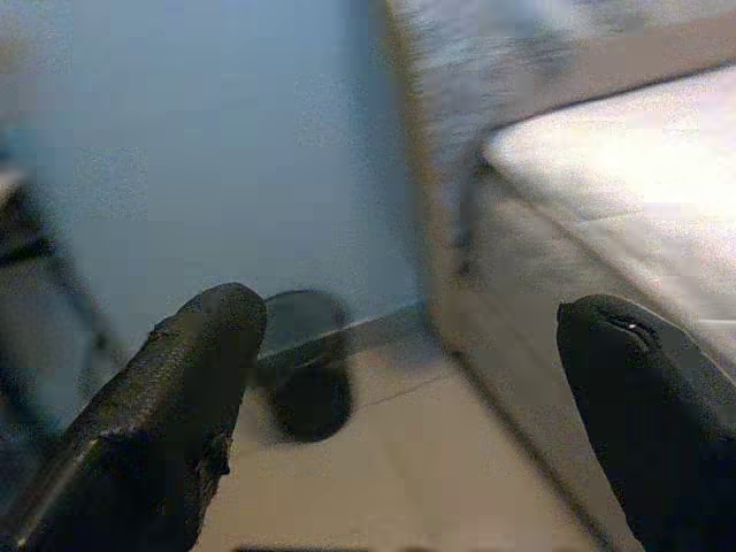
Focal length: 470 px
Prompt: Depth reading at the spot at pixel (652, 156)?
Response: I'd estimate 624 mm.

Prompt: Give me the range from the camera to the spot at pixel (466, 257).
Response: Depth: 928 mm.

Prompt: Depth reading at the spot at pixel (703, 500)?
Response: 61 mm or so.

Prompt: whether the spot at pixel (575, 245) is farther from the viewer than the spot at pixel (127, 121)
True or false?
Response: false

